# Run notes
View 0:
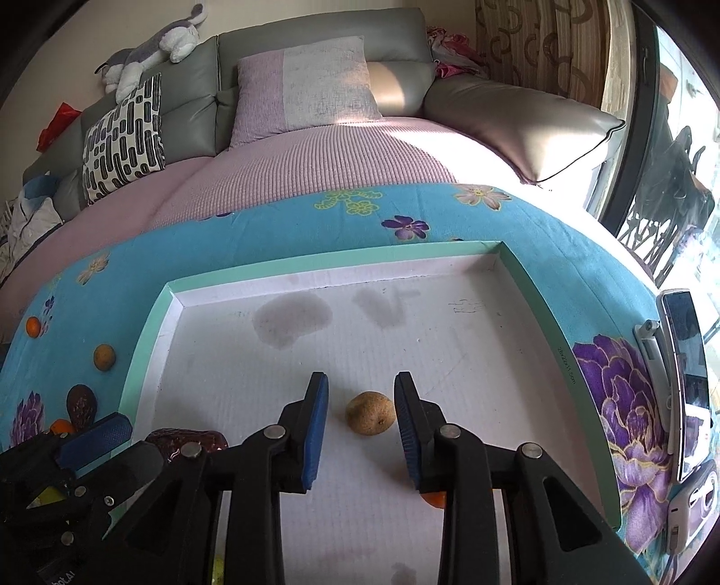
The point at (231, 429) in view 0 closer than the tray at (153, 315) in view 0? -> yes
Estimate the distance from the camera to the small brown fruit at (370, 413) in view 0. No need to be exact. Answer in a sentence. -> Along the camera's viewing axis, the small brown fruit at (370, 413) in view 0 is 13 cm out.
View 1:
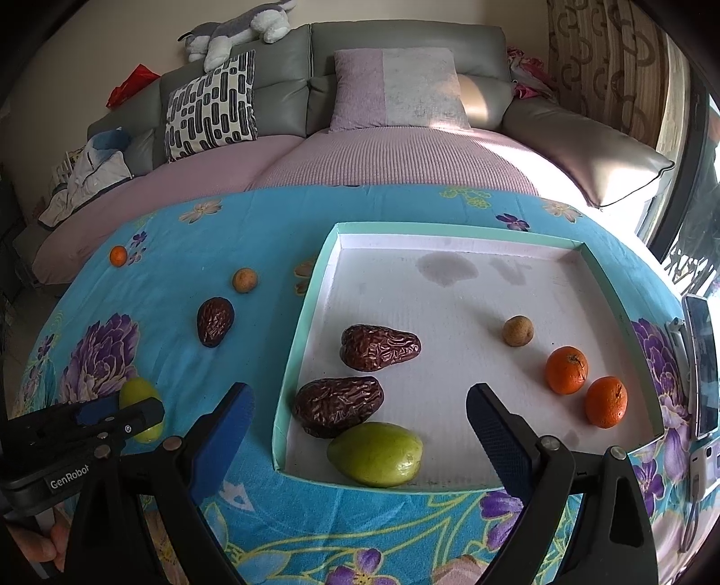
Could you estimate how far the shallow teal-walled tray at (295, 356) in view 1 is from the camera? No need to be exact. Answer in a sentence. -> The shallow teal-walled tray at (295, 356) in view 1 appears at a camera distance of 18 cm.
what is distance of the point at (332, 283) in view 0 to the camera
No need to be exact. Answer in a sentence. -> The estimated depth of the point at (332, 283) in view 0 from the camera is 22 cm.
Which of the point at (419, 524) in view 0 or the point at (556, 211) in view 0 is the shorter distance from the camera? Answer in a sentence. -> Weighing the point at (419, 524) in view 0 against the point at (556, 211) in view 0 for camera distance, the nearer is the point at (419, 524) in view 0.
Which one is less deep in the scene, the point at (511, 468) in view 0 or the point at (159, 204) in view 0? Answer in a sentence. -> Comparing the point at (511, 468) in view 0 and the point at (159, 204) in view 0, the smaller distance from the camera belongs to the point at (511, 468) in view 0.
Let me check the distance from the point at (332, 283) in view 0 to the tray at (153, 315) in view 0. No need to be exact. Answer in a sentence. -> In the real scene, the point at (332, 283) in view 0 and the tray at (153, 315) in view 0 are separated by 15 cm, point to point.
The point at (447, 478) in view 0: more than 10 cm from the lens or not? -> no
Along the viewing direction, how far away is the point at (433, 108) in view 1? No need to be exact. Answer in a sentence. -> Measured from the camera, the point at (433, 108) in view 1 is 60 cm away.
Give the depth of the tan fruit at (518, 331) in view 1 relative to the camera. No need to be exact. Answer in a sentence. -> The image puts the tan fruit at (518, 331) in view 1 at a depth of 19 cm.
